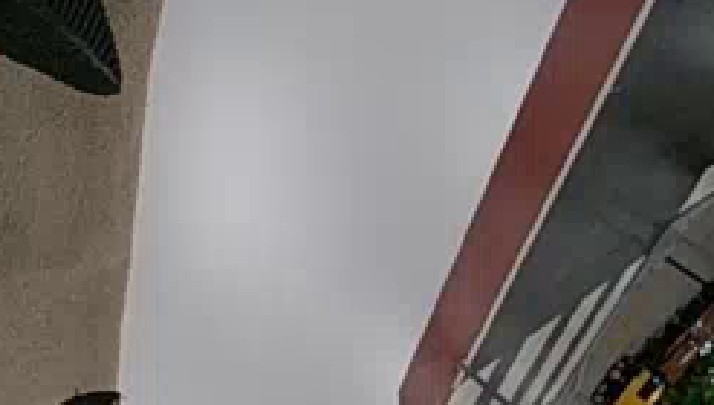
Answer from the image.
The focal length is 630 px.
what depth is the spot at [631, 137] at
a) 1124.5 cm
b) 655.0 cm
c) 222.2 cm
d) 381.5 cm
d
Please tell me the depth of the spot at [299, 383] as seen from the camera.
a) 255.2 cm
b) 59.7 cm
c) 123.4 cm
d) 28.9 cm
b
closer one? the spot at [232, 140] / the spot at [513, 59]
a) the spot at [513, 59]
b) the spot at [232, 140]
b
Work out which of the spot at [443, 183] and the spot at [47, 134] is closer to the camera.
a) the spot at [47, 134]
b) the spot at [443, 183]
a
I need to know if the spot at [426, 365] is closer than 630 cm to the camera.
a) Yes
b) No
a
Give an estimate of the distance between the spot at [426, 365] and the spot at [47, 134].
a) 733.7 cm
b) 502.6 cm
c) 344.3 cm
c
